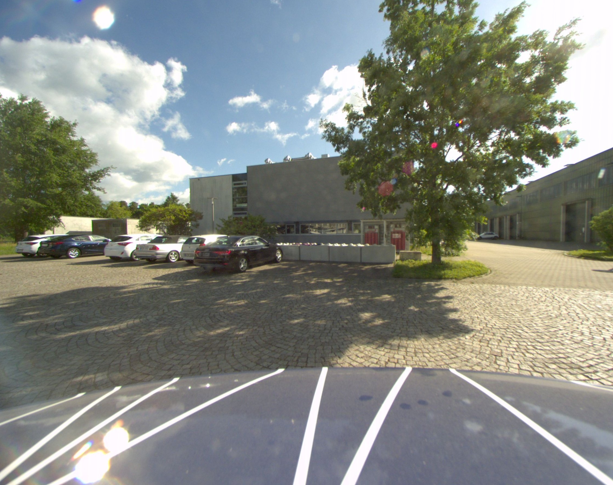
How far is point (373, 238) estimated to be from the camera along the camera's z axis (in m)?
16.1

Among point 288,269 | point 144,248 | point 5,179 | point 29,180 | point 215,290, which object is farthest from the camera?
point 29,180

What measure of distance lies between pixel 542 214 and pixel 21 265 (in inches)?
2272

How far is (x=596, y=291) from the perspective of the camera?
6.04m

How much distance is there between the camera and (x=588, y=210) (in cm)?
2660

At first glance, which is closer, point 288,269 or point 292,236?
point 288,269

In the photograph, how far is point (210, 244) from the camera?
10178 mm

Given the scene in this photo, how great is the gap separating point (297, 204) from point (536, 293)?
21021 millimetres

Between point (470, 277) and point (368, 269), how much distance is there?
3925 millimetres

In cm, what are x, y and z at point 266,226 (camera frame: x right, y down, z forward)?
(-336, -139, 2181)

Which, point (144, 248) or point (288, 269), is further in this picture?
point (144, 248)

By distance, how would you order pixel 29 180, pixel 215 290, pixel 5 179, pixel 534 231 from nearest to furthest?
pixel 215 290
pixel 5 179
pixel 29 180
pixel 534 231

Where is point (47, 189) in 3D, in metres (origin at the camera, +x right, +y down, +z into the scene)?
(-18.78, -3.85, 19.75)

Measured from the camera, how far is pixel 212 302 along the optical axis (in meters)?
6.45

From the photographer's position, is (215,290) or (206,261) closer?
(215,290)

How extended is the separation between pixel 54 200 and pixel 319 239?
21.3 meters

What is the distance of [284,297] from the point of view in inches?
262

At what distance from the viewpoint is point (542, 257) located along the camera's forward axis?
14.2 m

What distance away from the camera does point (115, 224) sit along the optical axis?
4381 cm

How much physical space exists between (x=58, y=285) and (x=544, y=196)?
5400cm

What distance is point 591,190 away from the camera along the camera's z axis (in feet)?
86.9

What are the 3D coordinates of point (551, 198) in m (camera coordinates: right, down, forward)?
(37.07, -6.68, 34.63)

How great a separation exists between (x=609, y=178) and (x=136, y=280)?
42.1 meters
